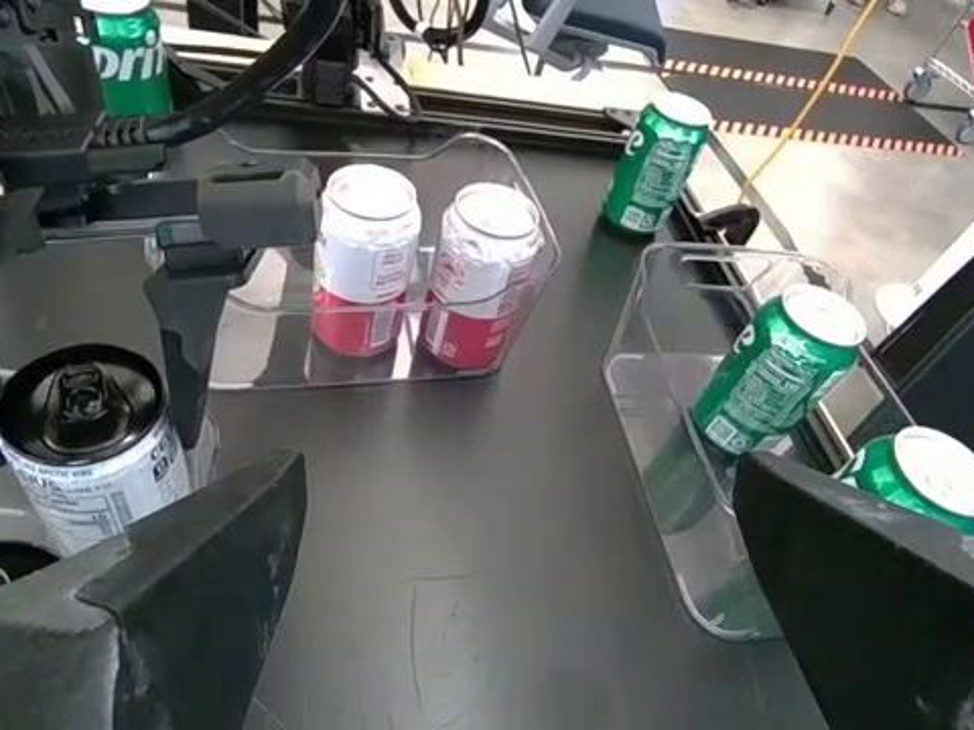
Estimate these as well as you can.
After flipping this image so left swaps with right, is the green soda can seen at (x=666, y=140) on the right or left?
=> Left
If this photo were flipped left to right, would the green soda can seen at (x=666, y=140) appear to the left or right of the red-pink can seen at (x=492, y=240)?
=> Left
